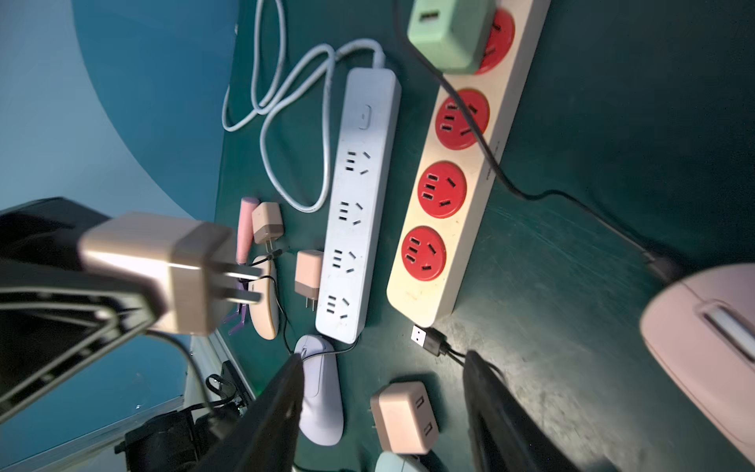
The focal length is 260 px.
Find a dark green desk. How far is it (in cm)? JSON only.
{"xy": [613, 122], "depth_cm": 14.4}
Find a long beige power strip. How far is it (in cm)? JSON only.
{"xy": [503, 122], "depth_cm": 16.1}
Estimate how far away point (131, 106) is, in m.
0.454
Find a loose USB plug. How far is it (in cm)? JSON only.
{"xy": [422, 338], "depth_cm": 21.6}
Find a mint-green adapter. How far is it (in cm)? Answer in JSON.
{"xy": [449, 37], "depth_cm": 13.5}
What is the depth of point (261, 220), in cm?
35.7
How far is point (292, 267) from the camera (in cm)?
35.2
